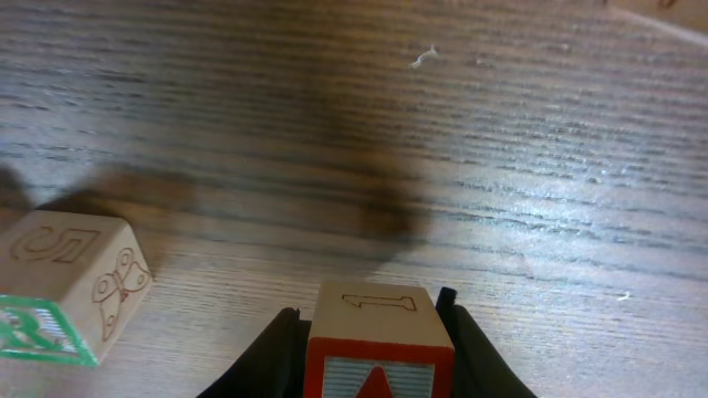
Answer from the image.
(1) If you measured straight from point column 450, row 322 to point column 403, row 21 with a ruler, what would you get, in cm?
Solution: 6.5
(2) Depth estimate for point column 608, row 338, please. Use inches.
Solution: 5.0
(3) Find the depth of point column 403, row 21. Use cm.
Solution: 7.2
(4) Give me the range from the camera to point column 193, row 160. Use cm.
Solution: 9.4
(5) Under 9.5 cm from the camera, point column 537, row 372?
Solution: no
